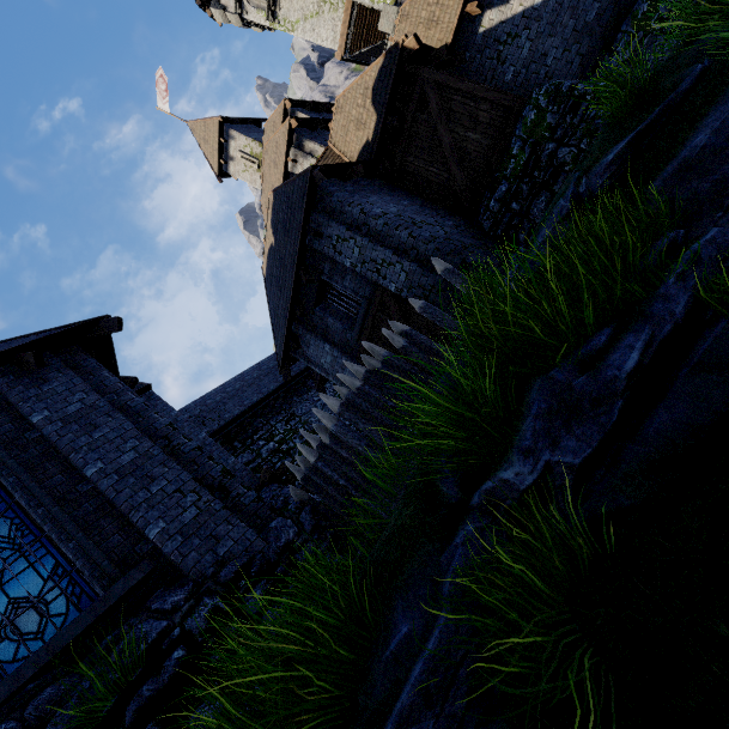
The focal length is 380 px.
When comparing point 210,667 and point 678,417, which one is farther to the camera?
point 210,667

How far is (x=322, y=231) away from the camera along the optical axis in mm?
10576

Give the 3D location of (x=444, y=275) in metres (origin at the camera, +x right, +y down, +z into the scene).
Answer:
(1.47, -1.62, 6.99)

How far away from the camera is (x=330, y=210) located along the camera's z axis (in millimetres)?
10349

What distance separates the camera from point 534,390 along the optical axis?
253 centimetres

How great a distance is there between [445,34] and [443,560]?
1514 cm

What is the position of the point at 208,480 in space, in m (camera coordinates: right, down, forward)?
(-2.66, 1.98, 6.57)

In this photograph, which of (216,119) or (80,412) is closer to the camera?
(80,412)

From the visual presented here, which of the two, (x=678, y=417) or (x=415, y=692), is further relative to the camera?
(x=678, y=417)

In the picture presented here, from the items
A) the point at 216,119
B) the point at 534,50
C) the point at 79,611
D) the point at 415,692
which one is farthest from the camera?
the point at 216,119

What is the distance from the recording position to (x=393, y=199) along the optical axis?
11097mm

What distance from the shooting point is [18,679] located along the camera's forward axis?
13.8ft

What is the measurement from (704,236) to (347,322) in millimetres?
9597

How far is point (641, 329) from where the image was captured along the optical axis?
2.55 metres

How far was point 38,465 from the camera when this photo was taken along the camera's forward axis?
6079 millimetres

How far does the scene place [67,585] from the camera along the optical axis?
5.34 m

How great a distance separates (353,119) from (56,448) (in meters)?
12.3

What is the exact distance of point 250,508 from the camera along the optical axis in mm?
6403

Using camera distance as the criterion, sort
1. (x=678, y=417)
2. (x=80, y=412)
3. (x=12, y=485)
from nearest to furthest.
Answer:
(x=678, y=417), (x=12, y=485), (x=80, y=412)

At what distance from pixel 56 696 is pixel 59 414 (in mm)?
4090

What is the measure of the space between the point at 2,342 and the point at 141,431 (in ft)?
15.1

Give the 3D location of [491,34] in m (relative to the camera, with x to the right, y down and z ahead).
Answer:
(3.87, -10.09, 11.55)

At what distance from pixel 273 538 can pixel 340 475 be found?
4.52 feet
